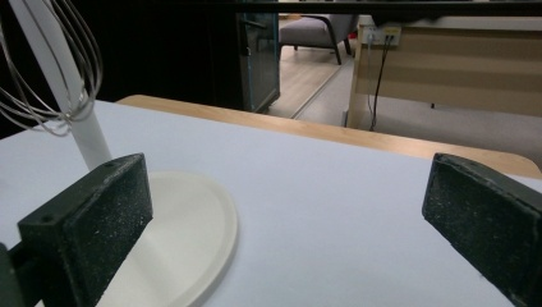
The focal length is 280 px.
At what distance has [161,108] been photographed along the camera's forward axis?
2.044ft

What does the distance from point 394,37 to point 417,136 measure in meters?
0.736

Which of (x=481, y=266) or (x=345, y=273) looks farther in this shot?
(x=345, y=273)

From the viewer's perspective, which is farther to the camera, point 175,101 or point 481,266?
point 175,101

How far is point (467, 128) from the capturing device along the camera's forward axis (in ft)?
5.968

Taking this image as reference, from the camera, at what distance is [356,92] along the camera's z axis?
5.112 ft

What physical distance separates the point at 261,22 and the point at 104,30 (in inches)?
34.49

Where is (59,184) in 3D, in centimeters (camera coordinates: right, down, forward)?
(-28.1, 4.2, 36.8)

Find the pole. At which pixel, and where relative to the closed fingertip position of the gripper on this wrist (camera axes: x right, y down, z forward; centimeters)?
(90, 137), offset (-14.6, -1.8, 9.7)

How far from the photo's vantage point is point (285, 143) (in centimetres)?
42.7

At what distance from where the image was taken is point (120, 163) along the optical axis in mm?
82

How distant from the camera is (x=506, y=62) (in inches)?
46.97

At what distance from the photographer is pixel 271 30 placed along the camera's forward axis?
6.226ft

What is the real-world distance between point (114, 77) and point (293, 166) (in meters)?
1.304

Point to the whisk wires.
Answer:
[58,77]

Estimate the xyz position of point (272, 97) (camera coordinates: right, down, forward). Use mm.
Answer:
(19, -447, 2253)

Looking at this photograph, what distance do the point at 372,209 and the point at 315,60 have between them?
11.368ft

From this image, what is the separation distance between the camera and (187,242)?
0.262m

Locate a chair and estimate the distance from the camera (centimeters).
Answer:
(320, 32), 314.1 centimeters

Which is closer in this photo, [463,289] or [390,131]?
[463,289]
